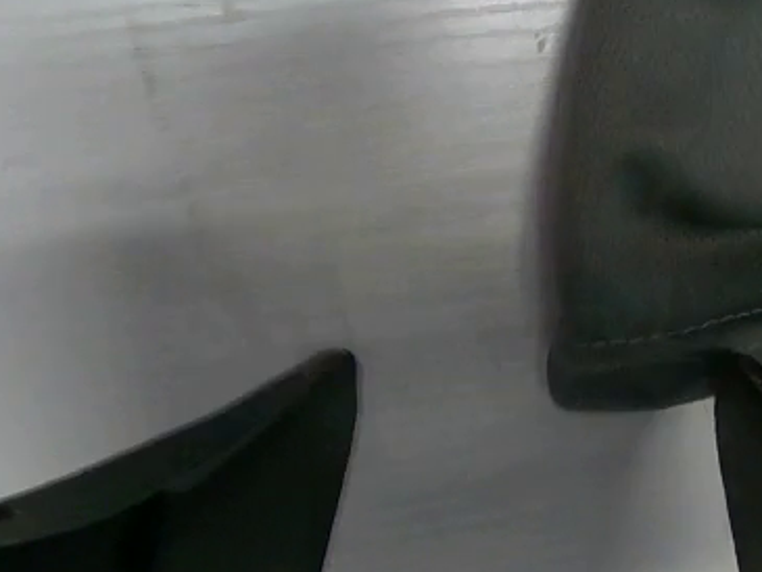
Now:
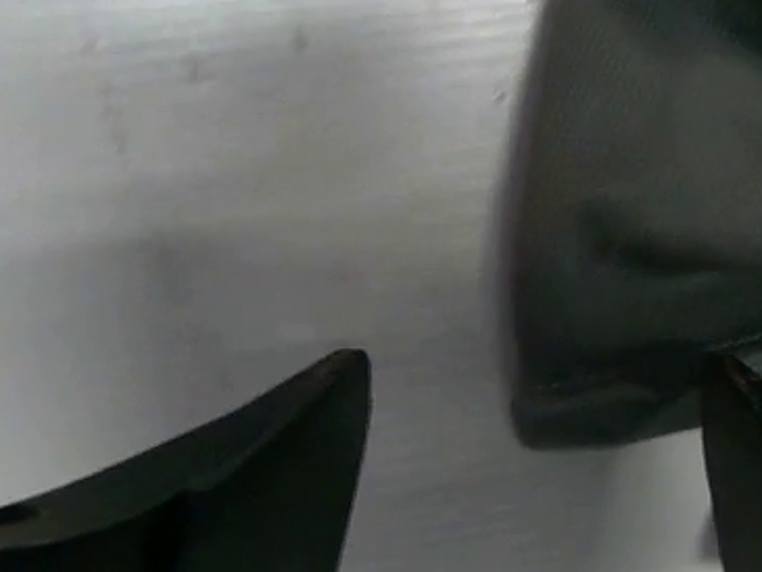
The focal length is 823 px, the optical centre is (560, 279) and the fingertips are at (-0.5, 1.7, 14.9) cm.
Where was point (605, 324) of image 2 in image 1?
[647, 281]
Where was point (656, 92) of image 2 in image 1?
[704, 38]
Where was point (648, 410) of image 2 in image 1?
[689, 372]
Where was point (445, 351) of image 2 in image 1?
[480, 315]
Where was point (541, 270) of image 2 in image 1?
[584, 223]
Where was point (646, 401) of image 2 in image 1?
[687, 363]
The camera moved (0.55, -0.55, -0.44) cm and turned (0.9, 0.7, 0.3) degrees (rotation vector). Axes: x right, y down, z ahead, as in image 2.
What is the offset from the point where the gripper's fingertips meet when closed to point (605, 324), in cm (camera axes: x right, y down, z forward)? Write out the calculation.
In image 1: (647, 281)
Lens distortion: small
Corrected for the turn = (647, 281) rotated by (-0.9, -0.7, -0.3) degrees = (637, 293)
Parallax in x = 637 - 605 = 32 px
Pixels from centre = 637 - 560 = 77 px
Depth = (focal length × move right - pixels from centre × move ahead) / parallax = (823 × 0.55 - 77 × (-0.44)) / 32 = (452.65 - (-33.88)) / 32 = 486.53 / 32 = 15.2 cm
Right of the camera = (x - centre x) × depth / focal length = (605 - 560) × 15.2 / 823 = 0.8 cm
Down from the camera = (y - centre y) × depth / focal length = (324 - 279) × 15.2 / 823 = 0.8 cm
From the fingertips = (right, down, depth) - fingertips = (0.8, 0.8, 15.2) - (-0.5, 1.7, 14.9) = (1.3, -0.9, 0.3) cm
Is that point where the fingertips would close? maybe
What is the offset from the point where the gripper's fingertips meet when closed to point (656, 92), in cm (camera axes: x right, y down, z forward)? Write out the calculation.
In image 1: (704, 38)
Lens distortion: small
Corrected for the turn = (704, 38) rotated by (-0.9, -0.7, -0.3) degrees = (692, 52)
Parallax in y = 52 - 92 = -40 px
Pixels from centre = 52 - 279 = -227 px
Depth = (focal length × move down - pixels from centre × move ahead) / parallax = (823 × (-0.55) - (-227) × (-0.44)) / (-40) = (-452.65 - 99.88) / (-40) = -552.53 / (-40) = 13.8 cm
Right of the camera = (x - centre x) × depth / focal length = (656 - 560) × 13.8 / 823 = 1.6 cm
Down from the camera = (y - centre y) × depth / focal length = (92 - 279) × 13.8 / 823 = -3.1 cm
From the fingertips = (right, down, depth) - fingertips = (1.6, -3.1, 13.8) - (-0.5, 1.7, 14.9) = (2.1, -4.8, -1.1) cm
Is that point where the fingertips would close? no
